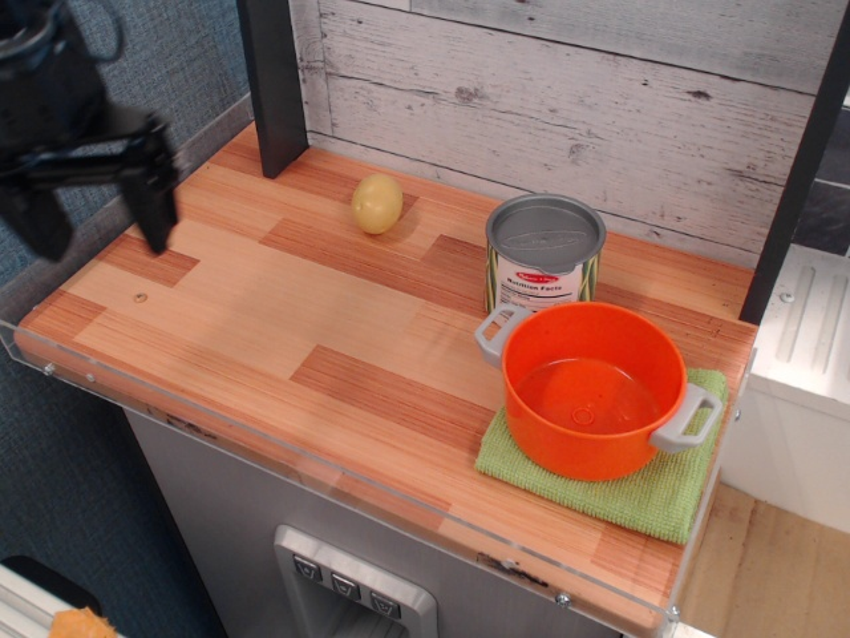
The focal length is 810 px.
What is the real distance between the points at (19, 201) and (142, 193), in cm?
6.0
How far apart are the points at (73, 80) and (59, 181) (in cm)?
4.7
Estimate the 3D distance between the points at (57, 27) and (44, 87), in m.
0.030
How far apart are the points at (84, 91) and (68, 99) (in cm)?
1.4
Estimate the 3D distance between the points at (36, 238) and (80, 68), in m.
0.083
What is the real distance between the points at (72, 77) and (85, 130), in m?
0.022
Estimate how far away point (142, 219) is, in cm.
36.3
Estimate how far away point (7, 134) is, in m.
0.334
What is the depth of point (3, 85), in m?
0.317
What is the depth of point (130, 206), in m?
0.357
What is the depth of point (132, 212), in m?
0.359
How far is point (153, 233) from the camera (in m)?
0.370
